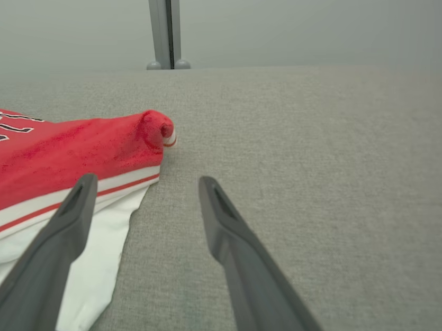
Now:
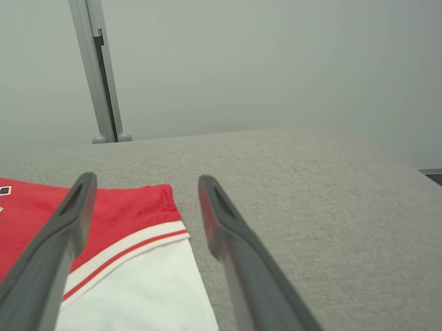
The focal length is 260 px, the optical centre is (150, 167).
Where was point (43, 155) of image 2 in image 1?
[105, 79]
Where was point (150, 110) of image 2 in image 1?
[216, 33]
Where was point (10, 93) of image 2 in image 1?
[62, 6]
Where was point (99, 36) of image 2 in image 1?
out of view
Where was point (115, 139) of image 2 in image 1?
[171, 65]
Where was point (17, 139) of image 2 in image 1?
[67, 61]
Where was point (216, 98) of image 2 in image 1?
[299, 21]
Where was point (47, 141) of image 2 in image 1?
[99, 64]
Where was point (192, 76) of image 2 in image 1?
out of view
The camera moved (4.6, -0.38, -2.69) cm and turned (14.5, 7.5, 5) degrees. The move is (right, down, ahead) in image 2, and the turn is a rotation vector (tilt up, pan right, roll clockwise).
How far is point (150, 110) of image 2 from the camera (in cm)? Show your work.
Same point in image 1: (216, 33)
Lens distortion: small
Without the rotation = (216, 33) rotated by (-14.5, -7.5, -5) degrees = (169, 107)
Shift in x = 169 - 150 = 19 px
Pixels from centre = 169 - 150 = 19 px
Depth = (focal length * move right - pixels from centre * move ahead) / shift = (260 * 4.6 - 19 * (-2.69)) / 19 = (1196 - (-51.11)) / 19 = 1247.11 / 19 = 65.6 cm
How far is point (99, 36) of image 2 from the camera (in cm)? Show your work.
Same point in image 1: out of view, so can't triangulate
Estimated depth ≈ 58.2 cm
